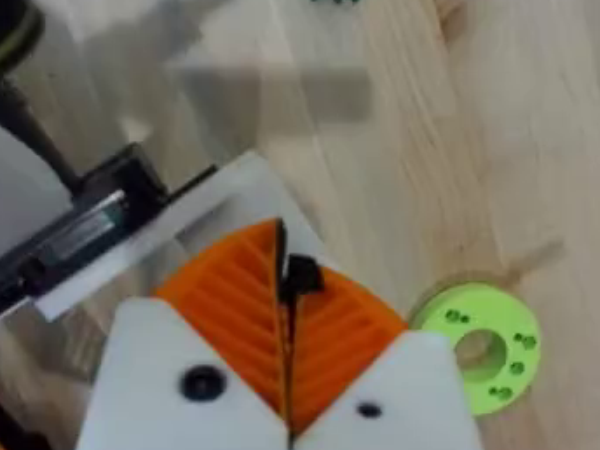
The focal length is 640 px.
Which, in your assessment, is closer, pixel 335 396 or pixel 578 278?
pixel 335 396

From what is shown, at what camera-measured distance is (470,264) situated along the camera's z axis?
0.426 meters

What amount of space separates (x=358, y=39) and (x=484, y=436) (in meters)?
0.287

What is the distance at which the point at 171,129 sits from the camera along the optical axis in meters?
0.377

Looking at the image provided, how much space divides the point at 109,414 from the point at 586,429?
1.419ft

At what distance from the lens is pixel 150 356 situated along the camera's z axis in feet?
0.471

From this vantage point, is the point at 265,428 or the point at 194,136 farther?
the point at 194,136

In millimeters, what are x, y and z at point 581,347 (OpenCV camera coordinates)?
(196, 86, 453)

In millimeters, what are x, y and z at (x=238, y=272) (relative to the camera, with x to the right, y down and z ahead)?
(-17, 13, 171)

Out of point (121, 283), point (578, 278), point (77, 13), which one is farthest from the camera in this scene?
point (578, 278)

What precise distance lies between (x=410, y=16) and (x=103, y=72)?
7.28 inches

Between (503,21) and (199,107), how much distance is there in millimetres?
193

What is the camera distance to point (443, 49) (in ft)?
1.291

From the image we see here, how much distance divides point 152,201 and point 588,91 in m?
0.326

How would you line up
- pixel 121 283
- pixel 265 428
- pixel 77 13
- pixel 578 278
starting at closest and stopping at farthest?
pixel 265 428
pixel 77 13
pixel 121 283
pixel 578 278

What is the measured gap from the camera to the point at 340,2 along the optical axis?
37.7cm

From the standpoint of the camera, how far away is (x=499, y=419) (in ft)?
1.491

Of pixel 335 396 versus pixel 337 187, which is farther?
pixel 337 187

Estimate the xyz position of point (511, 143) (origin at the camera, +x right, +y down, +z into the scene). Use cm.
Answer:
(13.5, -5.2, 41.4)

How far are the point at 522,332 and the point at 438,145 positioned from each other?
0.134m

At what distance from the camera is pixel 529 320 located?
42.0cm

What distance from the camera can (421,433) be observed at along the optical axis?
0.441ft

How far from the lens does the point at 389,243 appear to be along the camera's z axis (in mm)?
414
